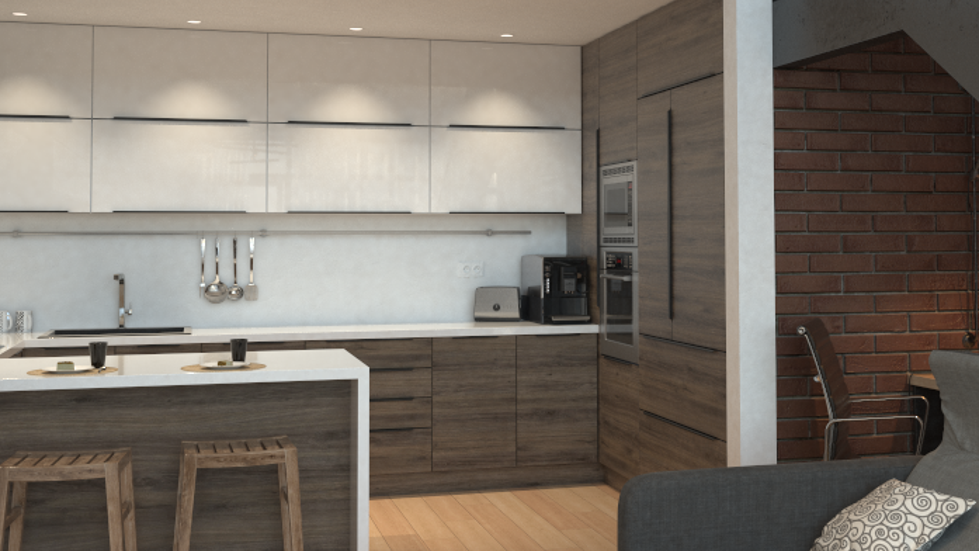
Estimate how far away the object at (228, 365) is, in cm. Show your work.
Endpoints: (200, 365), (256, 365)
Real size ≈ 20.4 cm
Apparent size = 256 - 200 = 56 px
Focal length ≈ 1250 px
Depth = focal length · real size / apparent size = 1250 · 20.4 / 56 = 455.4 cm
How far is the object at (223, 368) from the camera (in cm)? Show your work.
Endpoints: (181, 368), (265, 366)
Real size ≈ 30.9 cm
Apparent size = √((265 - 181)² + (368 - 366)²) = 84 px
Depth = focal length · real size / apparent size = 1250 · 30.9 / 84 = 459.8 cm
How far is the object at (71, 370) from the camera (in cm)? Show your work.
Endpoints: (40, 372), (95, 368)
Real size ≈ 19.4 cm
Apparent size = √((95 - 40)² + (372 - 368)²) = 55 px
Depth = focal length · real size / apparent size = 1250 · 19.4 / 55 = 440.9 cm
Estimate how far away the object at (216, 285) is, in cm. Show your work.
Endpoints: (234, 235), (234, 301)
Real size ≈ 35.6 cm
Apparent size = 301 - 235 = 66 px
Depth = focal length · real size / apparent size = 1250 · 35.6 / 66 = 674.2 cm
